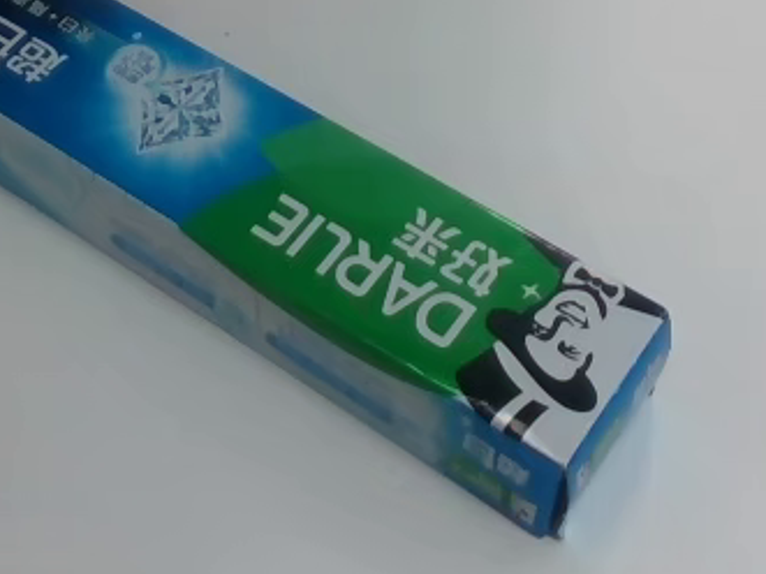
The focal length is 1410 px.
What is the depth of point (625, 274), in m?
0.427
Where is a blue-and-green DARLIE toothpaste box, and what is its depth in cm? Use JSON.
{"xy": [503, 359], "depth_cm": 36.1}
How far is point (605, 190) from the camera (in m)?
0.445
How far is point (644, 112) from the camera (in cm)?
46.3
